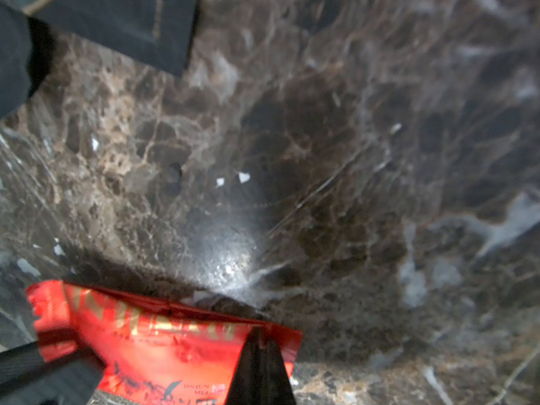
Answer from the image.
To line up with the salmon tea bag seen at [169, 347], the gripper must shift left.
